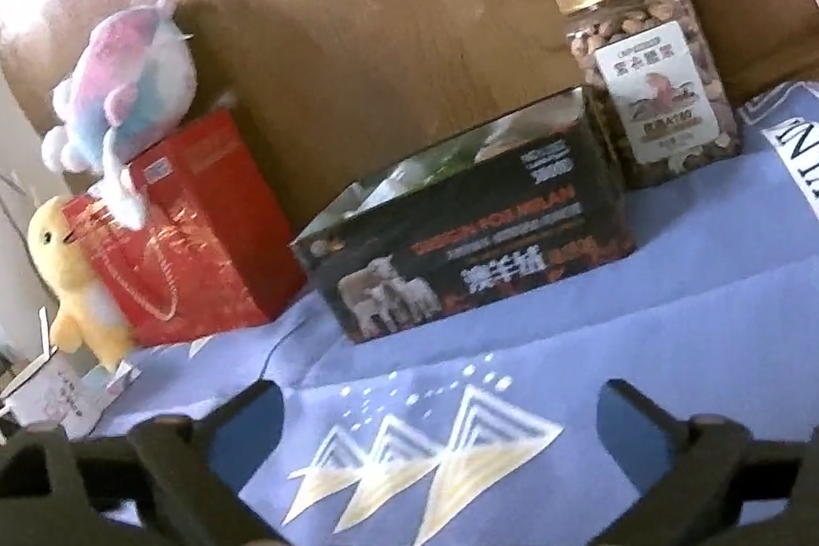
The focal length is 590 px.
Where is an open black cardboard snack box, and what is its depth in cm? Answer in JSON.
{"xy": [466, 248], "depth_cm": 33.8}
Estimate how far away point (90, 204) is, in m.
0.522
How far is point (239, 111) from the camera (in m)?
0.565
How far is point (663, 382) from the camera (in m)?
0.216
